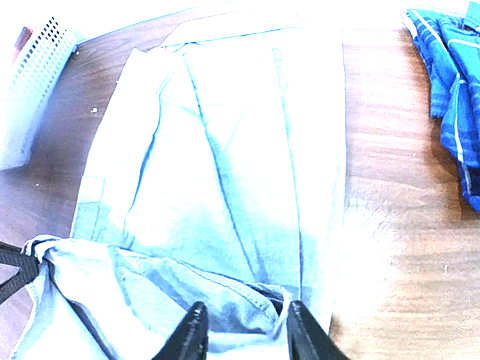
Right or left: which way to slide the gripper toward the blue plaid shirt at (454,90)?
Right.
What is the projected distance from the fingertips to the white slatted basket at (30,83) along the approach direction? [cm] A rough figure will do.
26cm.
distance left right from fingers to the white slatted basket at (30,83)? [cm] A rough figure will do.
34cm left.
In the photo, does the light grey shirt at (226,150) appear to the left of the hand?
Yep.
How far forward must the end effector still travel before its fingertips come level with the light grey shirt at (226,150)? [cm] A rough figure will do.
13cm.
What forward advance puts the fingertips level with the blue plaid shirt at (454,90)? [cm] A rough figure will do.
9cm.
